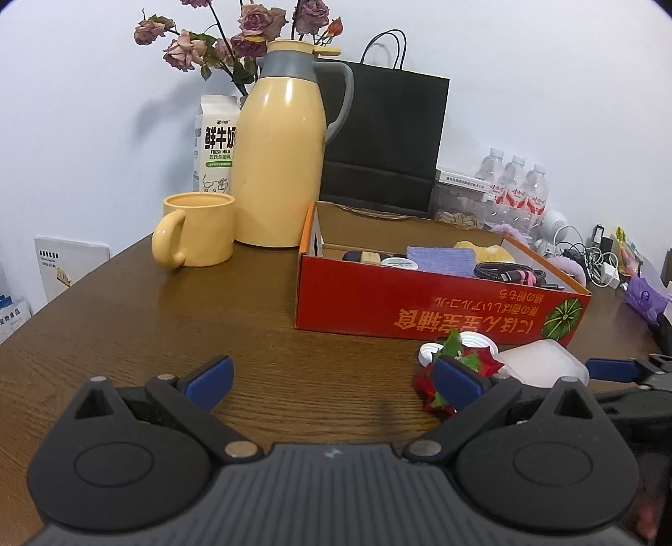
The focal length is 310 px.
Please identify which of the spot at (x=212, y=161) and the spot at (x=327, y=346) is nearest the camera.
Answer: The spot at (x=327, y=346)
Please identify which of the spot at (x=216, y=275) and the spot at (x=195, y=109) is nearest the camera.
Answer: The spot at (x=216, y=275)
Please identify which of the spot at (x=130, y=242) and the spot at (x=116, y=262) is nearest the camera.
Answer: The spot at (x=116, y=262)
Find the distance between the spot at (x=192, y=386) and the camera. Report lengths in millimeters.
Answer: 100 millimeters
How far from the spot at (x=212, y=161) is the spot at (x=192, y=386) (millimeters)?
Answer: 480 millimeters
